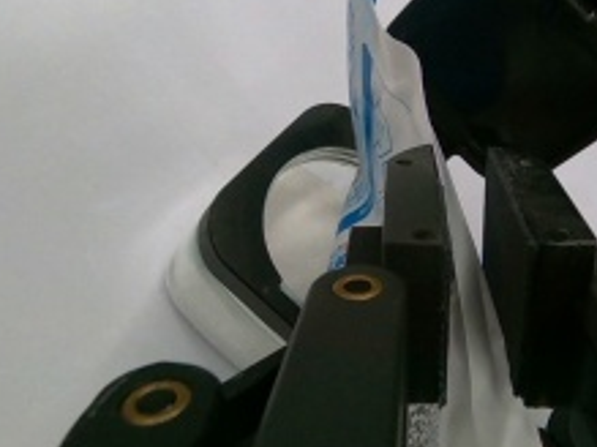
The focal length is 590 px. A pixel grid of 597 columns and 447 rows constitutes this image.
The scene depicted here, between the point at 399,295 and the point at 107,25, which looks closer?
the point at 399,295

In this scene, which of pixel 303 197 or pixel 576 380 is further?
pixel 303 197

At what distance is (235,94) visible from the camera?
0.284 m

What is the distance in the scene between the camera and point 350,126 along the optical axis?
20.1cm

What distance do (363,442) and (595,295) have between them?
1.42 inches

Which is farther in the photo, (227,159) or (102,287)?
(227,159)

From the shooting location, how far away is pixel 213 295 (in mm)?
222

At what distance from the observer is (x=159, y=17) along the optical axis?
0.925 feet

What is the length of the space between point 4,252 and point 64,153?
0.141 ft

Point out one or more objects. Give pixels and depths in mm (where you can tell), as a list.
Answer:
- lid (522, 39): 169 mm
- pouch (366, 66)

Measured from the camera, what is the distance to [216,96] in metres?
0.280

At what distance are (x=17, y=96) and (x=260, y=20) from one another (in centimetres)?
11.6

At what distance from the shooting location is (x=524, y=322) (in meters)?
0.079

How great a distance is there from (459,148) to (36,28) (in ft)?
0.595

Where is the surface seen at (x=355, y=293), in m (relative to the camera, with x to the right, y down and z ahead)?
(0.007, 0.009, 0.076)

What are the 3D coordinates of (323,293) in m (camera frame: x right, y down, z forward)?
(0.003, 0.009, 0.075)

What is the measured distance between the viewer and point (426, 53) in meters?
0.188

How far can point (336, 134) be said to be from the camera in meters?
0.198
